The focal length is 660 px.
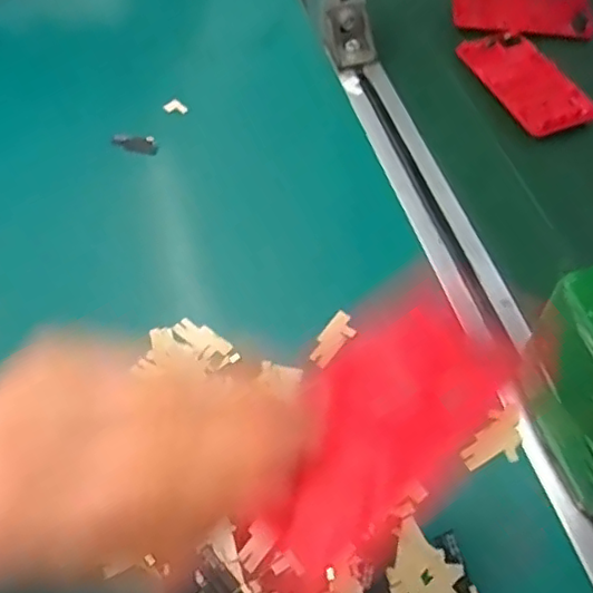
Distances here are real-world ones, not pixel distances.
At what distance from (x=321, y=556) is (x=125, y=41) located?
48.1 cm

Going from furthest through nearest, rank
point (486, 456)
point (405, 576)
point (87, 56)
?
point (87, 56) > point (486, 456) > point (405, 576)

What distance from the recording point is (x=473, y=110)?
1.794 feet

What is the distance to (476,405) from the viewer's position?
0.392m

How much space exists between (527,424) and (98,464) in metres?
0.283

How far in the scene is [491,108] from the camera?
0.542 meters

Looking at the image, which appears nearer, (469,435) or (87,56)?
(469,435)

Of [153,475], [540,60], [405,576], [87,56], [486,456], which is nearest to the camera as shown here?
[153,475]

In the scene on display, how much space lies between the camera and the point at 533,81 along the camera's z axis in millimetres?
526

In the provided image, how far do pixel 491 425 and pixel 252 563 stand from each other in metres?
0.156

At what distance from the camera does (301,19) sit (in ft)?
1.979

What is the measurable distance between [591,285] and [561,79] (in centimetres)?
28.6

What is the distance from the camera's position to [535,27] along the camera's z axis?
1.895 ft

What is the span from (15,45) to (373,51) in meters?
0.329

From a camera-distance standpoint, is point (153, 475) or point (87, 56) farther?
point (87, 56)

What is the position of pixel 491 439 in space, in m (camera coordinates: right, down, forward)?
(0.112, 0.082, 0.380)

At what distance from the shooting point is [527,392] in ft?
1.289

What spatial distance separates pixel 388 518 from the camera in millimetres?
356

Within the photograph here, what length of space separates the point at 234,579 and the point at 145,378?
19.9 cm

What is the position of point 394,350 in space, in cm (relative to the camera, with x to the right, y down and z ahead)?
(6.1, 3.4, 41.2)

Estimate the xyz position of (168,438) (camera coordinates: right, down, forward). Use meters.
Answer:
(-0.034, 0.038, 0.176)

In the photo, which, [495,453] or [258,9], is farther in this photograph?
[258,9]

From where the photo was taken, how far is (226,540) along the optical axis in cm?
34.9
